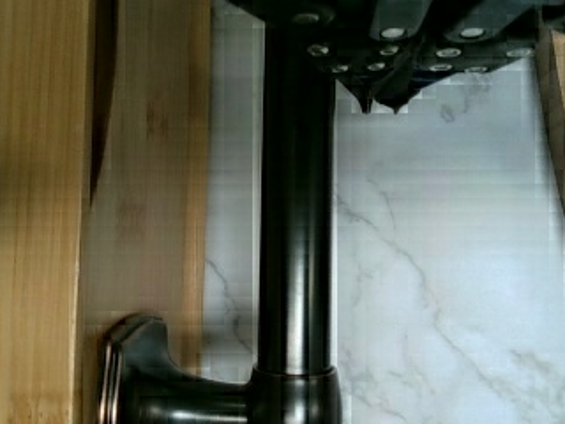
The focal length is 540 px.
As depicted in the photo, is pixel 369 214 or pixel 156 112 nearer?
pixel 156 112

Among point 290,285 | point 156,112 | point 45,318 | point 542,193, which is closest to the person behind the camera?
point 45,318

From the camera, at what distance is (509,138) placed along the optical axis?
0.245 metres

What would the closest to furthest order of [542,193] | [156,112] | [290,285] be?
[290,285]
[156,112]
[542,193]

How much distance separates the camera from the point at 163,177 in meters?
0.200

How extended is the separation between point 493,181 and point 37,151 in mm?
192

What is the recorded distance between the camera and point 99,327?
0.144 metres

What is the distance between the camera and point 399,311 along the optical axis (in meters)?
0.247

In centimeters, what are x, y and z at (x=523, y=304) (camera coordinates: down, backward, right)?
(4.0, -24.2, 10.5)

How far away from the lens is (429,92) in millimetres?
249

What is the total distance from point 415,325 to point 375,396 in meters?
0.037

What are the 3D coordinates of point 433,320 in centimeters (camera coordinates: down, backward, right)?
(4.8, -24.5, 6.7)

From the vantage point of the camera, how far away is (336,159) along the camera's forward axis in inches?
9.92

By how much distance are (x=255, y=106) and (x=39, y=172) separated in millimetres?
143

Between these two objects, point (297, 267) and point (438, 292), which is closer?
point (297, 267)

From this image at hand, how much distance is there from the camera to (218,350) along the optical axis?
0.828 feet

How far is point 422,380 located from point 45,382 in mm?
171

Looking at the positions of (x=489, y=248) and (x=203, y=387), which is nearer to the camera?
(x=203, y=387)

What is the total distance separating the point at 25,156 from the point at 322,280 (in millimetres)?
83

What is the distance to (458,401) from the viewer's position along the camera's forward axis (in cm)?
24.4

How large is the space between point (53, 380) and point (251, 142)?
0.501 feet

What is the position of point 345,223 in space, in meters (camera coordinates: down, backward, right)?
(0.005, -0.250, 0.029)

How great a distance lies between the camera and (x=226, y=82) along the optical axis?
0.256 meters
